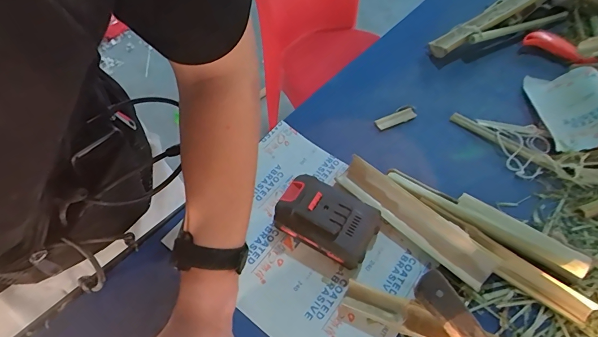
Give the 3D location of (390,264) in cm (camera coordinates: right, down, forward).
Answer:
(10.7, 11.3, 43.3)

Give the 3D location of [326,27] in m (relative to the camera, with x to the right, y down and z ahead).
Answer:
(0.103, -0.528, 1.386)

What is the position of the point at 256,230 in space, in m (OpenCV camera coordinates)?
(-0.053, 0.077, 0.463)

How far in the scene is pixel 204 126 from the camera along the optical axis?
0.322 meters

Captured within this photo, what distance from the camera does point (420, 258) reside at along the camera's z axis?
43.3 cm

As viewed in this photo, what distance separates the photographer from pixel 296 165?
20.07 inches

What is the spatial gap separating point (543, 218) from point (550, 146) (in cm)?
11.7

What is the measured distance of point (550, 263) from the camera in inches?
15.95

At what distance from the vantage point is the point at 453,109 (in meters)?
0.554

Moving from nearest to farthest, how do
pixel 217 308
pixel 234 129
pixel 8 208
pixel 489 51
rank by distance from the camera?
1. pixel 8 208
2. pixel 234 129
3. pixel 217 308
4. pixel 489 51

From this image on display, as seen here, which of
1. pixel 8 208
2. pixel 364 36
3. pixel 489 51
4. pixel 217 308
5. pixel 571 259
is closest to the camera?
pixel 8 208

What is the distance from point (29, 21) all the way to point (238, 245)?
24.6 cm

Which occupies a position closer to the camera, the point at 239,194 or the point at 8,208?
the point at 8,208

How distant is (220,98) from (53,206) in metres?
0.168

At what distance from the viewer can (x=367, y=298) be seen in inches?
15.92

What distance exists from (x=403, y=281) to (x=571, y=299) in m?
0.171

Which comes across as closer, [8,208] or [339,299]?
[8,208]

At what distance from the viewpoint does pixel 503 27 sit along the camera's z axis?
2.085 feet

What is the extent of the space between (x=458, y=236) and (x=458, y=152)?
165mm

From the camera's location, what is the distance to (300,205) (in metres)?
0.426

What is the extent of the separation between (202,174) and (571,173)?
0.470 metres

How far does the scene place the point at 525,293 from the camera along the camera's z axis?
0.407 m

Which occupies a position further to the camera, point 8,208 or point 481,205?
point 481,205
